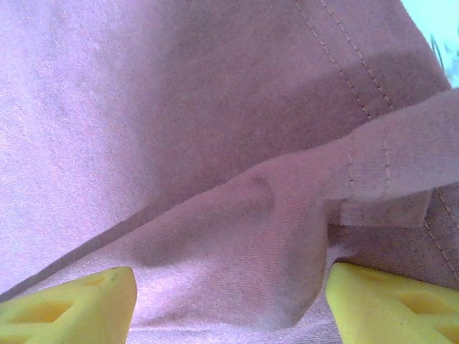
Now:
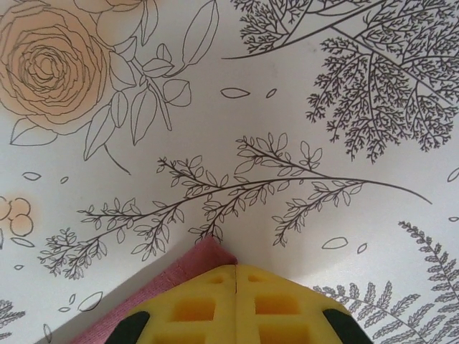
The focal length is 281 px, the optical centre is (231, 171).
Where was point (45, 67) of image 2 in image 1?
out of view
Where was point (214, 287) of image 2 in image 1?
on the gripper
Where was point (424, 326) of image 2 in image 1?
out of view
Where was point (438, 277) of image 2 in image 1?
out of view
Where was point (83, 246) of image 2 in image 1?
out of view
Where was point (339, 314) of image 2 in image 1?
on the gripper
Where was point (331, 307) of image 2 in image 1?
on the gripper
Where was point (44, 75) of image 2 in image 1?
out of view
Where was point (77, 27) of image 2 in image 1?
out of view
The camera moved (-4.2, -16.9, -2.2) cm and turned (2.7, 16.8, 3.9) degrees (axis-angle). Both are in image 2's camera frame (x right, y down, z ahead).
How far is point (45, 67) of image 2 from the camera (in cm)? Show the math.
In image 1: out of view, so can't triangulate
Estimated depth ≈ 8.7 cm
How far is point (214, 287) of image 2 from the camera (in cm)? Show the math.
In image 1: it moves with the camera, so can't triangulate
Estimated depth ≈ 7.4 cm
